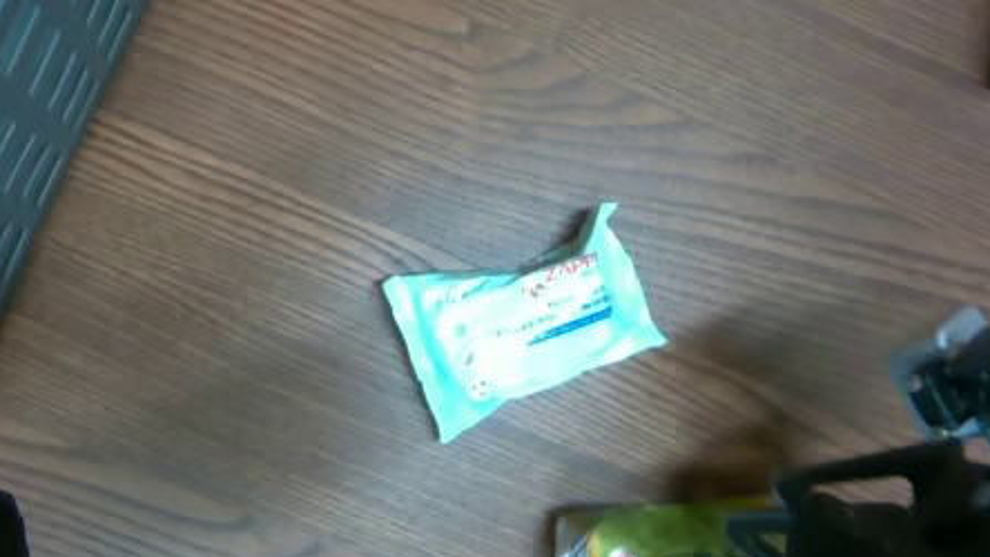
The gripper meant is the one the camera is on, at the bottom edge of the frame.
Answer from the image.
gripper has to go right for the teal packet at column 507, row 333?
yes
In the direction the gripper is pointing, how far off is the teal packet at column 507, row 333 in m? No need to be exact.
0.23
